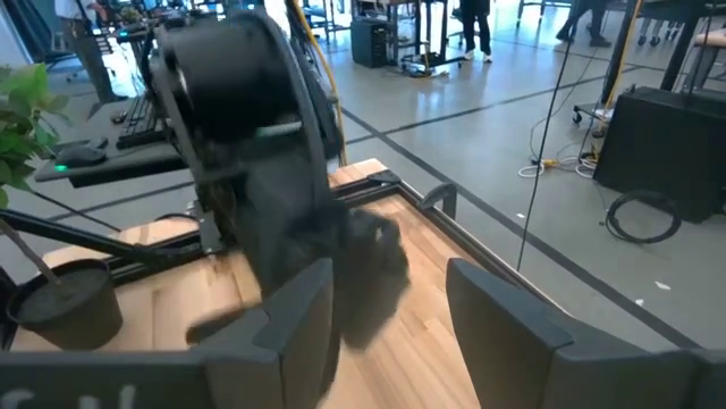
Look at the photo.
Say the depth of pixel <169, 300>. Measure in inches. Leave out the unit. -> 24.1
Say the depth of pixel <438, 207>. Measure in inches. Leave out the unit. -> 30.2
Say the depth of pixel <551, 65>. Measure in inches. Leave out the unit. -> 179.5
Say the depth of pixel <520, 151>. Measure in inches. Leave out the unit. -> 110.4
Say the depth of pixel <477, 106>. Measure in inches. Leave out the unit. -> 144.0
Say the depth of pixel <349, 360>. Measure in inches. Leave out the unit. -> 19.7
